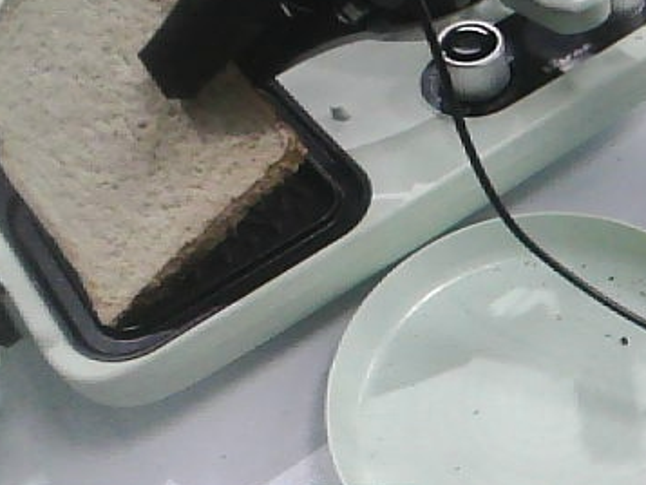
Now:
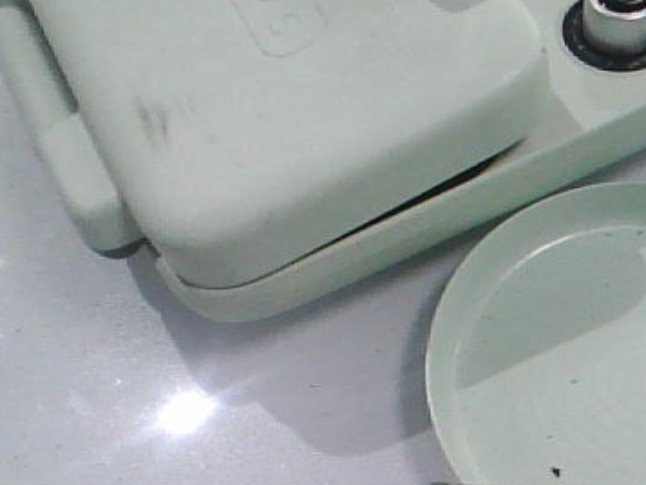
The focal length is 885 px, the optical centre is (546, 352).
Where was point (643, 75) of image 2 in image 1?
[501, 115]
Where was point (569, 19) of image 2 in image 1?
[425, 75]
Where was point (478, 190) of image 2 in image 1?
[354, 244]
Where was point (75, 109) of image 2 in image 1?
out of view
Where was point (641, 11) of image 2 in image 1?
[488, 57]
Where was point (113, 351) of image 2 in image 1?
[29, 452]
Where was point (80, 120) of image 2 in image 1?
out of view
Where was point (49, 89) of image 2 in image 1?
out of view
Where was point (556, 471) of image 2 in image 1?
out of view
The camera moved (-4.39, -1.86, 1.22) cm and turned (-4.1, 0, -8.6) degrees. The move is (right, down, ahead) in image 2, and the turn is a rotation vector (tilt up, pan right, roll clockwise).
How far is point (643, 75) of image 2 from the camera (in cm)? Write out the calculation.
Match in image 1: (501, 115)
Lens distortion: small
Without the rotation = (501, 115) rotated by (4.1, 0, 8.6) degrees = (542, 42)
Shift in x = 542 - 643 = -101 px
Pixels from centre = 542 - 546 = -4 px
Depth = (focal length * move right - pixels from centre * move ahead) / shift = (885 * (-4.39) - (-4) * 1.22) / (-101) = (-3885.15 - (-4.88)) / (-101) = -3880.27 / (-101) = 38.4 cm
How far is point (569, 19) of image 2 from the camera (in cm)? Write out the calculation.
Match in image 1: (425, 75)
Lens distortion: small
Without the rotation = (425, 75) rotated by (4.1, 0, 8.6) degrees = (471, -12)
Shift in x = 471 - 569 = -98 px
Pixels from centre = 471 - 546 = -75 px
Depth = (focal length * move right - pixels from centre * move ahead) / shift = (885 * (-4.39) - (-75) * 1.22) / (-98) = (-3885.15 - (-91.5)) / (-98) = -3793.65 / (-98) = 38.7 cm
